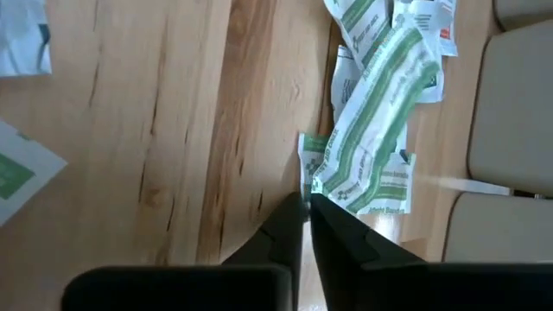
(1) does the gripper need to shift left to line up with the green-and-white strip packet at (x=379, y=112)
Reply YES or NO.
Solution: NO.
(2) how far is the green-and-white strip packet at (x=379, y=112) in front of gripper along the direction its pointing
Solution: Approx. 0.9 in.
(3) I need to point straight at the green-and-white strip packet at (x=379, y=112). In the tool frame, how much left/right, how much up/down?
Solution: Right 1.3 in / up 1.2 in.
